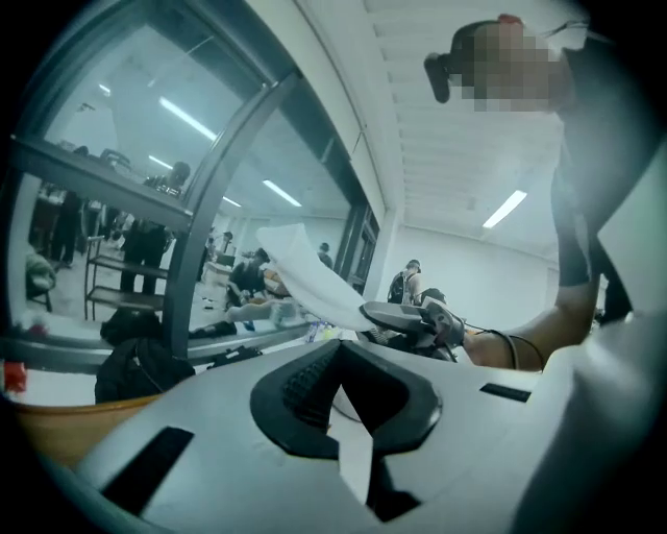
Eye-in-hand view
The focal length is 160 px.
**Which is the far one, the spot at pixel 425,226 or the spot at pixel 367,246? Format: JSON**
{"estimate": "spot at pixel 425,226"}

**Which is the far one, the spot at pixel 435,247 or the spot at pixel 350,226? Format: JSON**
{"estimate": "spot at pixel 435,247"}

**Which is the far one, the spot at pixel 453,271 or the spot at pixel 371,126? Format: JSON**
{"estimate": "spot at pixel 453,271"}

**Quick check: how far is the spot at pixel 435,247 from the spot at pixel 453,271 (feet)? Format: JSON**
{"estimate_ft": 2.4}

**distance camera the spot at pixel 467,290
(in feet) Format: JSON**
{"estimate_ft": 9.9}

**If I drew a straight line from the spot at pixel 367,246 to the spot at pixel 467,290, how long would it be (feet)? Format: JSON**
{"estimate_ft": 8.5}

